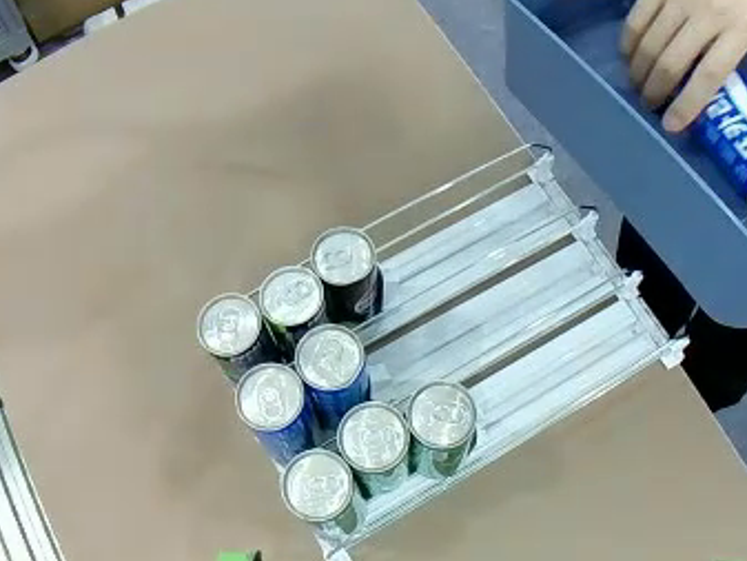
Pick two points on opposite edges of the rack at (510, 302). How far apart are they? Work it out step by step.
Real size ≈ 26.1 cm
Opposite edges: (366, 226), (506, 452)
Size in the image = √((506 - 366)² + (452 - 226)²) = 266 px
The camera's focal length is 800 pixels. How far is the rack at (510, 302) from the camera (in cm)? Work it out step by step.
Distance = focal length × real size / size in the image = 800 × 26.1 / 266 = 78.5 cm
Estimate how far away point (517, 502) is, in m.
0.700
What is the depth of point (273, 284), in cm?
61.8
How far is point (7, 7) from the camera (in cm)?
160.0
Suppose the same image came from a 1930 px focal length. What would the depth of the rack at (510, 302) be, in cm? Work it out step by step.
Distance = focal length × real size / size in the image = 1930 × 26.1 / 266 = 189.4 cm
